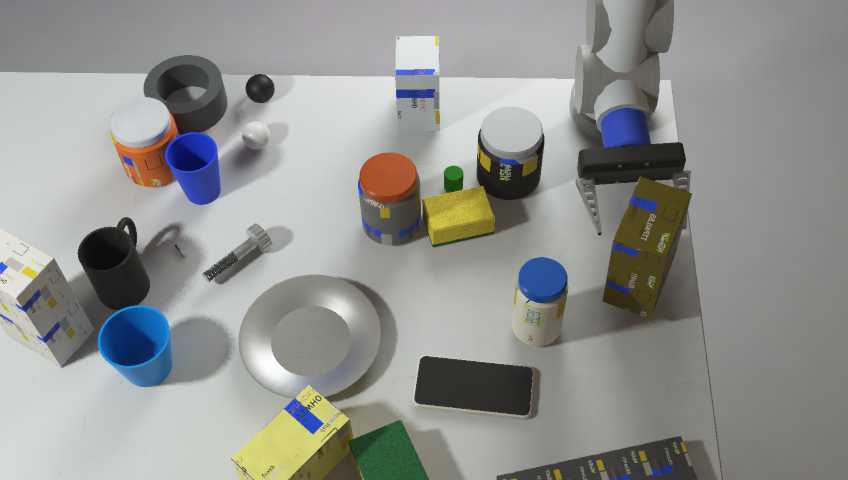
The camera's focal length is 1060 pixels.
(1) Tell me the distance between the camera and the phone at <474, 387>.
Solution: Roughly 1.30 m.
(2) Range to the cup at <137, 345>?
Solution: Roughly 1.34 m from the viewpoint.
(3) Can you tell how far the jar at <144, 140> is from the camera?
Solution: I'd say 1.41 m.
